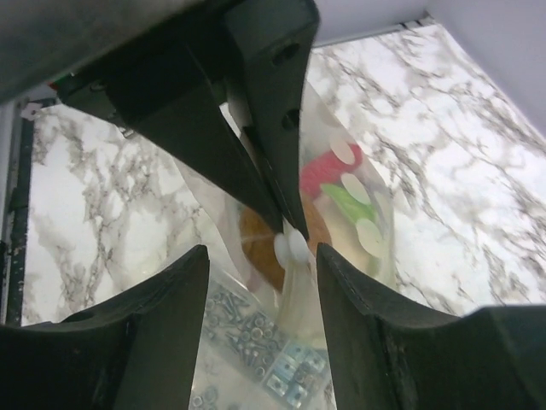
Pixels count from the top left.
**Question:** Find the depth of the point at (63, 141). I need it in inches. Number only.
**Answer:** 19.3

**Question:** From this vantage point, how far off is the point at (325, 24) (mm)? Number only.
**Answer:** 601

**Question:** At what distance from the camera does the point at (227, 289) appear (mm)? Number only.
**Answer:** 377

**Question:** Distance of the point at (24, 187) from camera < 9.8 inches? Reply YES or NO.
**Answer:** NO

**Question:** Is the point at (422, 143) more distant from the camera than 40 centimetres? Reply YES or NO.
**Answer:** YES

